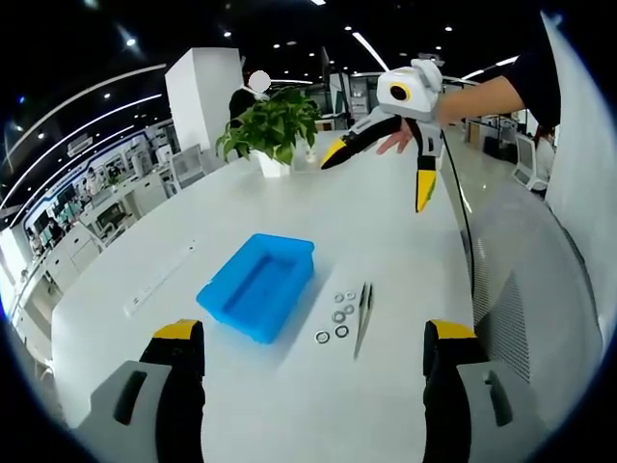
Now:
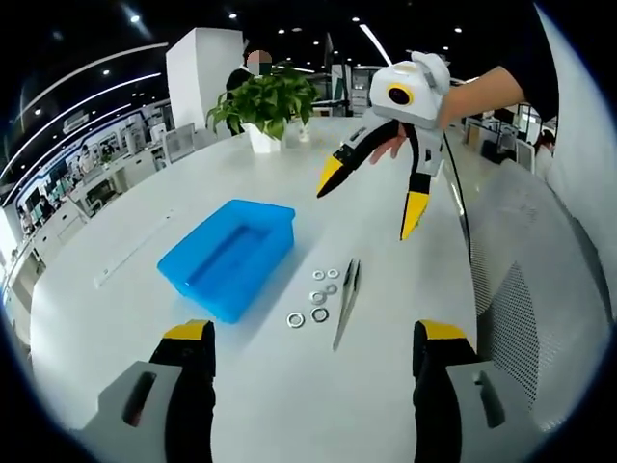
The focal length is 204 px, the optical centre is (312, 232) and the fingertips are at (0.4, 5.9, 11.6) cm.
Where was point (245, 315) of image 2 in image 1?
[278, 337]
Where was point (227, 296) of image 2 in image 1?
[261, 321]
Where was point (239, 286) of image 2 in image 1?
[273, 315]
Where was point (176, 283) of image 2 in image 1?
[213, 312]
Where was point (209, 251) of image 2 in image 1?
[239, 281]
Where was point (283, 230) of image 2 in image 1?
[305, 261]
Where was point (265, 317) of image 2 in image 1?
[295, 337]
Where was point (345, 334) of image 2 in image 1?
[362, 346]
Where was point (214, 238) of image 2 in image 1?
[243, 270]
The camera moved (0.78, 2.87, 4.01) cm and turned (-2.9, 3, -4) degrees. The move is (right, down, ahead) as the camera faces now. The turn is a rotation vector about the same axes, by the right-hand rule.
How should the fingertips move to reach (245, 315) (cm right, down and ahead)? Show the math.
In image 1: (278, 337)
Lens distortion: too large to triangulate
Depth by eye ~ 20.4 cm
Right of the camera ~ -7.4 cm
Down from the camera ~ 9.2 cm
Offset = (right, down, depth) - fingertips = (-7.4, 9.2, 20.4) - (0.4, 5.9, 11.6) = (-7.8, 3.3, 8.8) cm
If I closed now, would that point be between the fingertips? no
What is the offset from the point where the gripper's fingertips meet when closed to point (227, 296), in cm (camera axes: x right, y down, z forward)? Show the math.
In image 1: (261, 321)
Lens distortion: too large to triangulate
Depth by eye ~ 17.2 cm
Right of the camera ~ -8.0 cm
Down from the camera ~ 6.0 cm
Offset = (right, down, depth) - fingertips = (-8.0, 6.0, 17.2) - (0.4, 5.9, 11.6) = (-8.4, 0.1, 5.6) cm
If I closed now, would that point be between the fingertips? no
